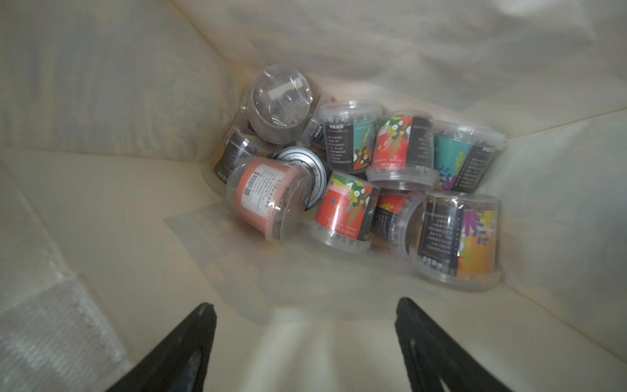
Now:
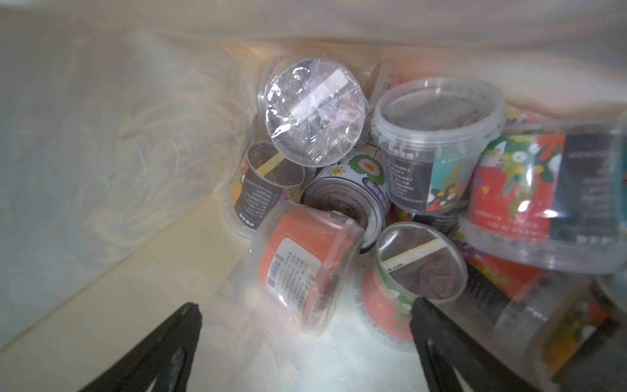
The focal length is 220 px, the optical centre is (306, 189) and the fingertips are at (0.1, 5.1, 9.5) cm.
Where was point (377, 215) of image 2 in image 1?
[322, 176]
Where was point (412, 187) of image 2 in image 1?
[344, 151]
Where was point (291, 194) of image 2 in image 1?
[262, 155]
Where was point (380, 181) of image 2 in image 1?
[324, 158]
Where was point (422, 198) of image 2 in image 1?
[350, 158]
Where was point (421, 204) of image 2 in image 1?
[350, 164]
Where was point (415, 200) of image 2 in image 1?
[346, 161]
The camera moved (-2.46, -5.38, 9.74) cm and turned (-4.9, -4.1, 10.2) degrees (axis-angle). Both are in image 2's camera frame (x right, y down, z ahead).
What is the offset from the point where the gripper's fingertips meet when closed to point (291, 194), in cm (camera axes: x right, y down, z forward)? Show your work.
Match in image 1: (262, 155)
Lens distortion: small, but non-square pixels can throw off triangulation
Estimated depth: about 18.8 cm
Right of the camera = (x - centre x) * depth / focal length = (291 - 306) * 18.8 / 220 = -1.3 cm
Down from the camera = (y - centre y) * depth / focal length = (194 - 189) * 18.8 / 220 = 0.4 cm
Offset = (right, down, depth) - fingertips = (-1.3, 0.4, 18.8) - (0.1, 5.1, 9.5) = (-1.4, -4.7, 9.3) cm
Between the fingers? no
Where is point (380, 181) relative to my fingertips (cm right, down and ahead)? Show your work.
Match in image 1: (324, 158)
Lens distortion: small
Without the rotation = (324, 158) rotated by (4.9, 4.1, -10.2) degrees = (333, 134)
Parallax in x = 333 - 380 = -47 px
Pixels from centre = 333 - 306 = 27 px
Depth = (focal length * move right - pixels from centre * move ahead) / parallax = (220 * (-2.46) - 27 * 9.74) / (-47) = (-541.2 - 262.98) / (-47) = -804.18 / (-47) = 17.1 cm
Right of the camera = (x - centre x) * depth / focal length = (380 - 306) * 17.1 / 220 = 5.8 cm
Down from the camera = (y - centre y) * depth / focal length = (181 - 189) * 17.1 / 220 = -0.6 cm
Offset = (right, down, depth) - fingertips = (5.8, -0.6, 17.1) - (0.1, 5.1, 9.5) = (5.7, -5.7, 7.6) cm
Between the fingers? no
